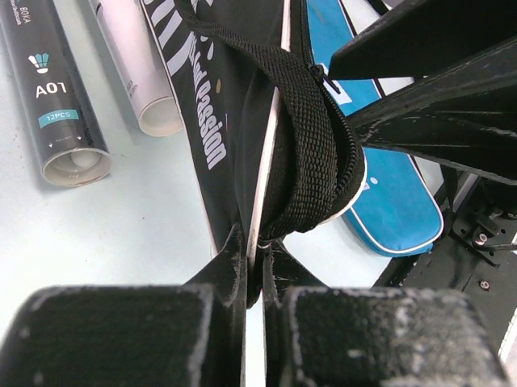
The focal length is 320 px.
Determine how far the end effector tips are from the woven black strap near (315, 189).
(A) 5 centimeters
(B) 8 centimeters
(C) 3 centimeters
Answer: A
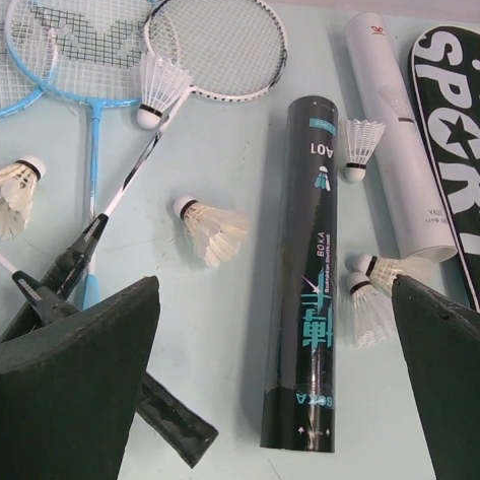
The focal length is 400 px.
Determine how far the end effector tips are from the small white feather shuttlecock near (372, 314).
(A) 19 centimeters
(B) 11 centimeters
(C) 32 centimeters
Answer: C
